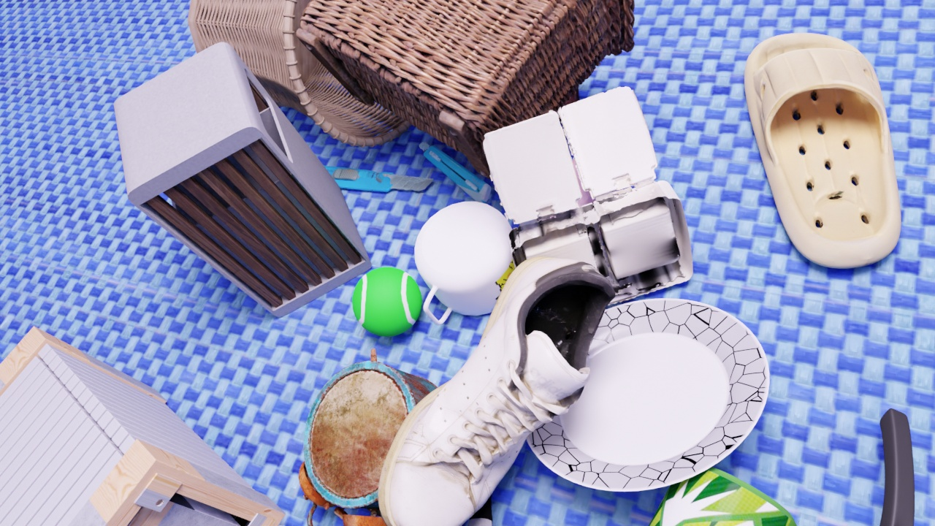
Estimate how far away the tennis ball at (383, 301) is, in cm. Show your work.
Edge pixels: (352, 301), (422, 301)
Physical size parallel to the image plane ≈ 6.6 cm
Size in pixels = 422 - 352 = 70 px
Focal length ≈ 670 px
Depth = focal length · physical size / size in pixels = 670 · 6.6 / 70 = 63.2 cm
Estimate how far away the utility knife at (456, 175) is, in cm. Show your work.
Edge pixels: (421, 142), (490, 199)
Physical size parallel to the image plane ≈ 9.5 cm
Size in pixels = √((490 - 421)² + (199 - 142)²) = 89 px
Depth = focal length · physical size / size in pixels = 670 · 9.5 / 89 = 71.5 cm
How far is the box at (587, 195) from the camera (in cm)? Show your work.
Edge pixels: (563, 106), (624, 301)
Physical size parallel to the image plane ≈ 17.0 cm
Size in pixels = √((624 - 563)² + (301 - 106)²) = 204 px
Depth = focal length · physical size / size in pixels = 670 · 17.0 / 204 = 55.8 cm
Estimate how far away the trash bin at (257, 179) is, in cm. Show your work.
Edge pixels: (147, 80), (313, 300)
Physical size parallel to the image plane ≈ 25.9 cm
Size in pixels = √((313 - 147)² + (300 - 80)²) = 276 px
Depth = focal length · physical size / size in pixels = 670 · 25.9 / 276 = 62.9 cm
